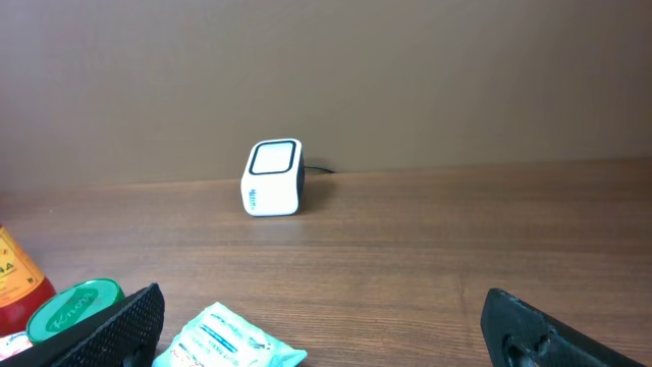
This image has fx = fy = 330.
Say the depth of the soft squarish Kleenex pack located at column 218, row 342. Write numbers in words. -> twenty-eight centimetres
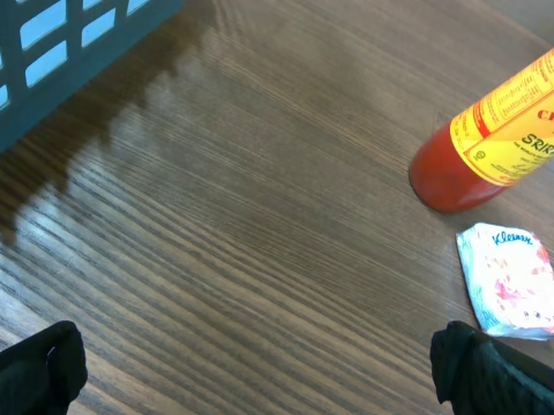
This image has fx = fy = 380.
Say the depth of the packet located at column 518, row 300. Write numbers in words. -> twenty-three centimetres
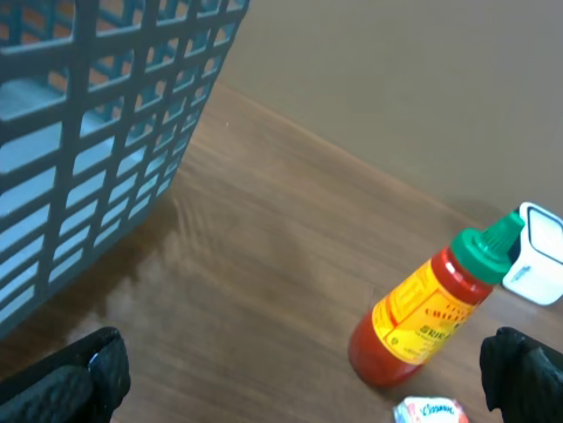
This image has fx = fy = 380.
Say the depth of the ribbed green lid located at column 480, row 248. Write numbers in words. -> twenty-five centimetres
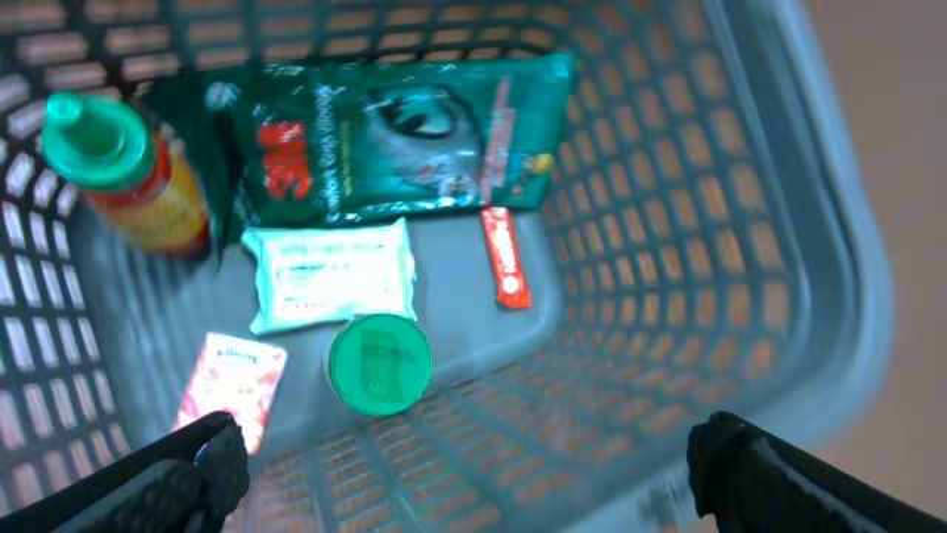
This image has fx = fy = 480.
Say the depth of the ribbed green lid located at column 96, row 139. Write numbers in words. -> twenty centimetres
